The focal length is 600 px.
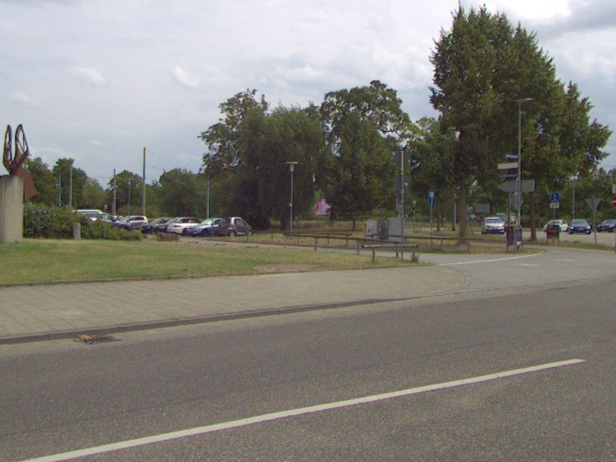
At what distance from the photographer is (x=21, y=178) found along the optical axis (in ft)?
71.1

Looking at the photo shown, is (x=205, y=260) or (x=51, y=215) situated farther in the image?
(x=51, y=215)

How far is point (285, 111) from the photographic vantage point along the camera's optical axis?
51743 millimetres

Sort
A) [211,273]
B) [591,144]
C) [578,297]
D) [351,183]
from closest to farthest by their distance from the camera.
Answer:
1. [578,297]
2. [211,273]
3. [591,144]
4. [351,183]

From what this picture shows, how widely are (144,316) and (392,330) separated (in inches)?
143

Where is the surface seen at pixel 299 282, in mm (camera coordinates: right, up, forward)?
(-219, -1102, 13615)

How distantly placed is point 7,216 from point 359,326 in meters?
17.3

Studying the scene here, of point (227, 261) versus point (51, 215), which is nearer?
point (227, 261)

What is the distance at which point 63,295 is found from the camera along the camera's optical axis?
10.3 meters

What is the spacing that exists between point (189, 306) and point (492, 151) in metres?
27.1

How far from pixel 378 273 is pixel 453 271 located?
266 centimetres

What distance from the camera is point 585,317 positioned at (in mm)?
10104

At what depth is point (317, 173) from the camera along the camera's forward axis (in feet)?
177

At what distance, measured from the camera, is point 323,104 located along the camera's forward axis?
189ft

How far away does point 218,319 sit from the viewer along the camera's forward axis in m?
9.31

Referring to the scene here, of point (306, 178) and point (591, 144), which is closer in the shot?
point (591, 144)

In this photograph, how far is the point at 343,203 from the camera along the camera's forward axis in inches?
1957

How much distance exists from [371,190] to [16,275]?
129ft

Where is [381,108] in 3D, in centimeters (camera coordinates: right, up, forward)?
(728, 1205, 6263)

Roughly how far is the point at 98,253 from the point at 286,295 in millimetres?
8294

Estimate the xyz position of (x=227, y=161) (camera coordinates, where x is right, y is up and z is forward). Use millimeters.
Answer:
(-8126, 6698, 60012)

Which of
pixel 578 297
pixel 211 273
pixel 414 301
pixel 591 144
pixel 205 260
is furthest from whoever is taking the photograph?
pixel 591 144

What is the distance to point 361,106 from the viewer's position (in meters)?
59.7
